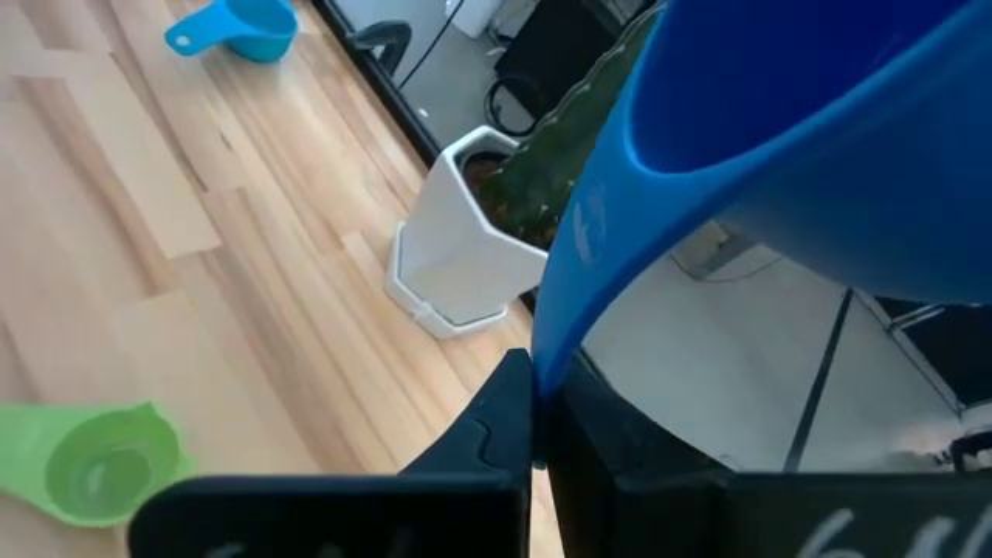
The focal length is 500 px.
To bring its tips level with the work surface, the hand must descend 28.3 cm.
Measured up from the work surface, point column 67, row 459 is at 2.1 cm.
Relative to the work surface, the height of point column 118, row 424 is 2.3 cm.
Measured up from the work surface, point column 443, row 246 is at 9.3 cm.
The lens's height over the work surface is 35.9 cm.
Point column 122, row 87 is 0.0 cm above the work surface.
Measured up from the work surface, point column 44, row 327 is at 0.0 cm.
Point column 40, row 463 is 2.8 cm above the work surface.
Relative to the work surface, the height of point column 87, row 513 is 2.5 cm.
